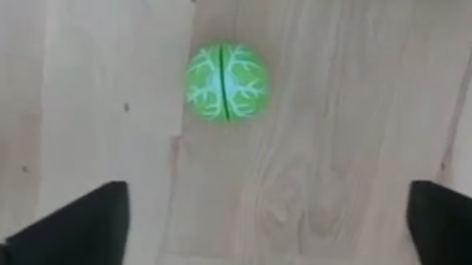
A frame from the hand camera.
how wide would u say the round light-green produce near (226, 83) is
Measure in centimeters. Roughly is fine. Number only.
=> 5
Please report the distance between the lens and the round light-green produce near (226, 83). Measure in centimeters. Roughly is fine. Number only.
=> 28
